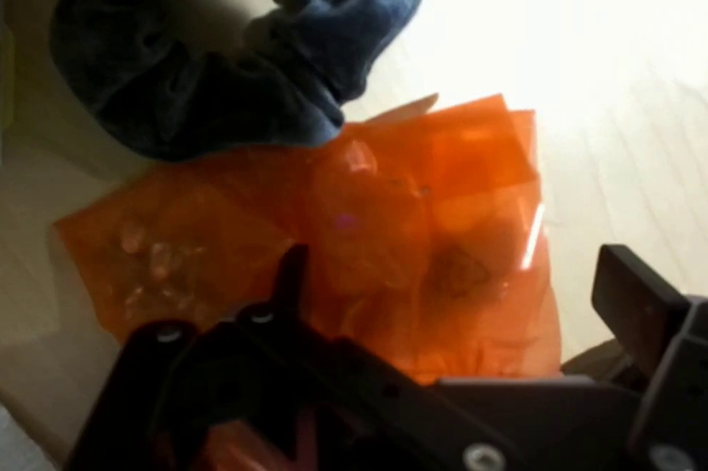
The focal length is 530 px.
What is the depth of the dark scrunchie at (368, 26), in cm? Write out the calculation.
Actual size ≈ 8.4 cm
Opposite edges: (52, 58), (377, 58)
Apparent size = 377 − 52 = 325 px
Depth = focal length × actual size ÷ apparent size = 530 × 8.4 ÷ 325 = 13.7 cm
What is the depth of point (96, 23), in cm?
13.1
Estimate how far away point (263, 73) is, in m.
0.140
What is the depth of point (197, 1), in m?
0.153
